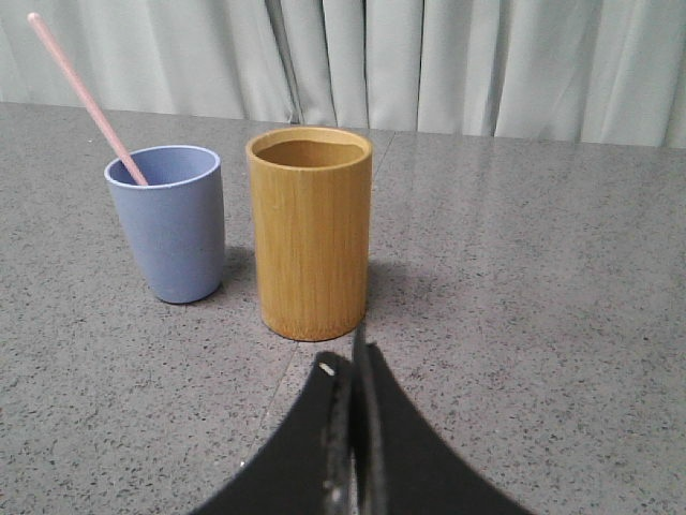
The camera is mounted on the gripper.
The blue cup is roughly 7.1 centimeters across.
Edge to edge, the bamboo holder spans 7.5 centimeters.
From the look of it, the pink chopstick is 36.8 centimeters from the camera.
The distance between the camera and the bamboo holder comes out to 33.2 centimeters.
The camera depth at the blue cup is 36.4 centimeters.
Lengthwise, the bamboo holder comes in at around 15.2 centimeters.
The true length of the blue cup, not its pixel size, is 12.1 centimeters.
